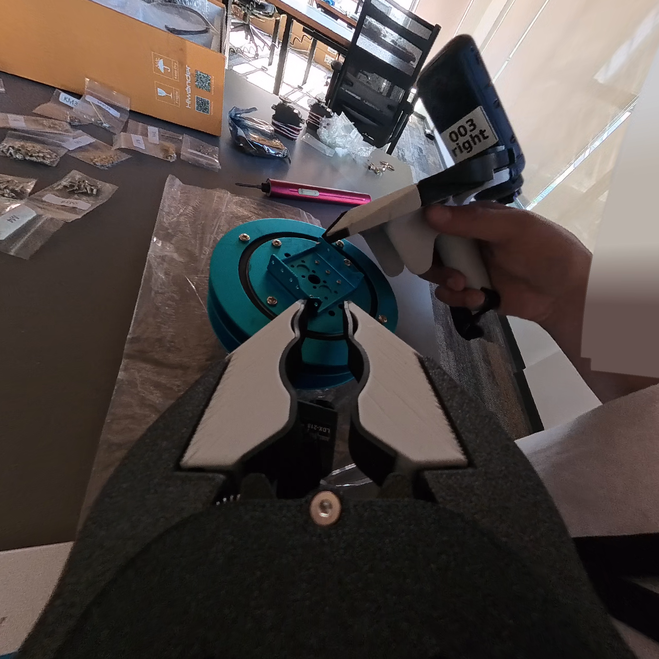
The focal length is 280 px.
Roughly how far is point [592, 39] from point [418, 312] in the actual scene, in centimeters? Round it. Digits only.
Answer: 333
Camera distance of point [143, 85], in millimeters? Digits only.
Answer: 321
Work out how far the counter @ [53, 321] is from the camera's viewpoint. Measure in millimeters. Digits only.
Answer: 173
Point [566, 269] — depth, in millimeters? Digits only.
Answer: 196
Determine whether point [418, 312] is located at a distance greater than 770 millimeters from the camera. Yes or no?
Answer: No
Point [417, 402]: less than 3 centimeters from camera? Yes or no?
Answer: No
